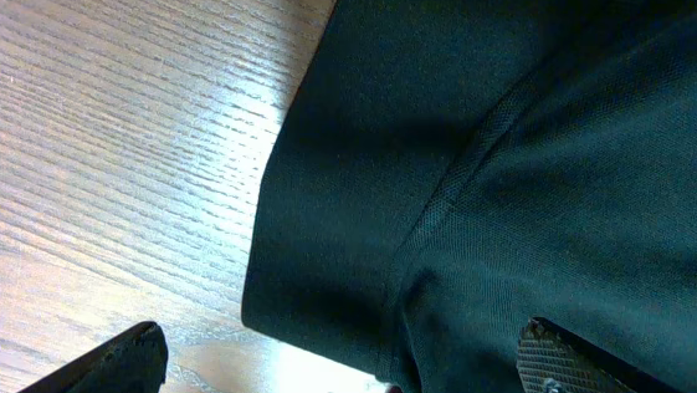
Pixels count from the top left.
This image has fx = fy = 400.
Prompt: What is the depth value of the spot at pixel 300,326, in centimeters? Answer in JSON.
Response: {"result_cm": 18.8}

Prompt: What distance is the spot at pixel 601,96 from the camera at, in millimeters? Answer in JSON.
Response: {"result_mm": 135}

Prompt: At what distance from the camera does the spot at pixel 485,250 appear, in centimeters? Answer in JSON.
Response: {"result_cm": 16.2}

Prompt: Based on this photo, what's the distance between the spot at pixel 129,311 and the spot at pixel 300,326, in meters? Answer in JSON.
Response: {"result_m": 0.083}

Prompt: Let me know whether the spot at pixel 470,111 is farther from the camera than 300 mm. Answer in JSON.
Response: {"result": false}

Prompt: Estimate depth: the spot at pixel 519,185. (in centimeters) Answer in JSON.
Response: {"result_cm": 15.0}

